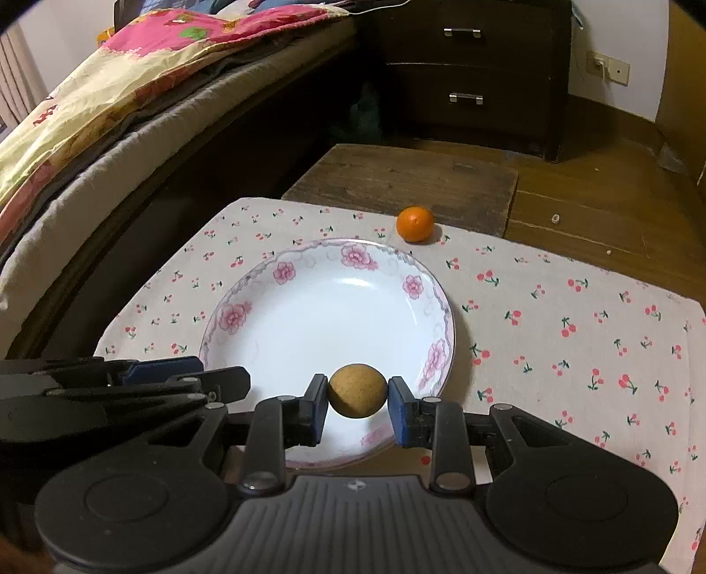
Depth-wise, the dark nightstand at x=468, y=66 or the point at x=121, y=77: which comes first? the point at x=121, y=77
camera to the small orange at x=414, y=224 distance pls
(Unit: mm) approx. 288 mm
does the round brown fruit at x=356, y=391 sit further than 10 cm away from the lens yes
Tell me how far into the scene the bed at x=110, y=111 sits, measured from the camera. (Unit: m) approx. 0.275 m
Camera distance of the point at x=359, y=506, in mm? approx. 51 mm
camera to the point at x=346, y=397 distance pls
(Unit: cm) approx. 13.4 cm
